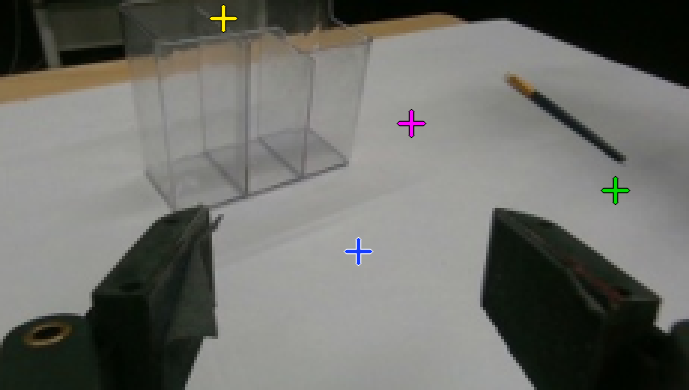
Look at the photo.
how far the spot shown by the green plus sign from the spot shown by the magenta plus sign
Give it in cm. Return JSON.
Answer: {"estimate_cm": 15.5}
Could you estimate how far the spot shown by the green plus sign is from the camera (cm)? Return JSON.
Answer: {"estimate_cm": 35.4}
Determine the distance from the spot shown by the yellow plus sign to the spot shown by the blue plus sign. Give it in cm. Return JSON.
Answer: {"estimate_cm": 15.5}
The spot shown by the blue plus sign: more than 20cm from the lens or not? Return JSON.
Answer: {"estimate": true}
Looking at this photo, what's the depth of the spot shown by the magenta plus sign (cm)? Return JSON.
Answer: {"estimate_cm": 39.5}
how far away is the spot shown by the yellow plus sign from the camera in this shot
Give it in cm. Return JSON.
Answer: {"estimate_cm": 27.4}
